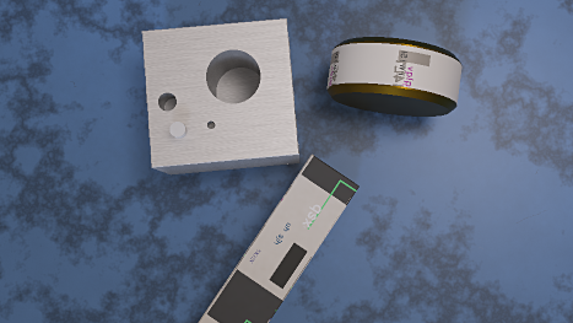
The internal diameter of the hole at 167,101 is 1.2cm.
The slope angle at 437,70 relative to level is 32 degrees.
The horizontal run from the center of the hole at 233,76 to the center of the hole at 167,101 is 4.4cm.
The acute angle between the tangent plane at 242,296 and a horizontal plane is 0 degrees.
